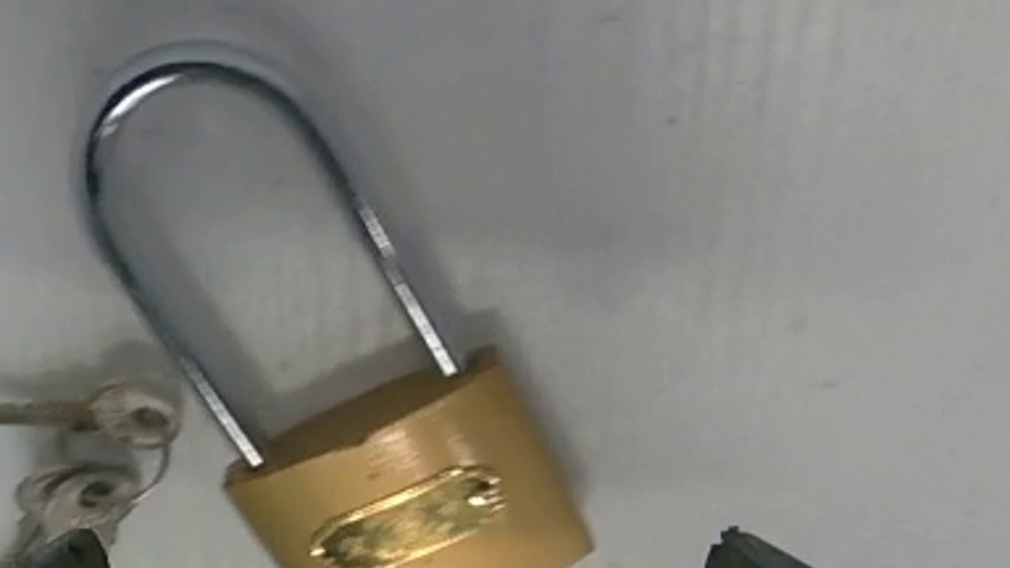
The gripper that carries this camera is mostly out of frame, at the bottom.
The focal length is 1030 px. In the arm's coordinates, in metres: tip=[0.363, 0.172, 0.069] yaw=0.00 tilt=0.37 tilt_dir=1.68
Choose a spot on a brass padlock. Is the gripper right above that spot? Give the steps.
Brass padlock: at (406, 506)
Where the gripper would land: (419, 436)
Gap right in the image ≈ -0.003 m
Gap up in the image ≈ -0.014 m
Image right, in the arm's axes = (cos(yaw), sin(yaw)) = (cos(0.00), sin(0.00)) = (1.000, 0.000)
Image up, in the arm's axes = (-sin(yaw), cos(yaw)) = (0.000, 1.000)
Move = gap right × image right + gap up × image up = -0.003 × (1.000, 0.000) + (-0.014) × (0.000, 1.000) = (-0.003, -0.014) m
Goal = tip + move = (0.363, 0.172) + (-0.003, -0.014) = (0.360, 0.158) m
Distance to move = √((-0.003)² + (-0.014)²) = 0.014 m
Lined up (within 0.02 m)? 0.014 < 0.02, so yes
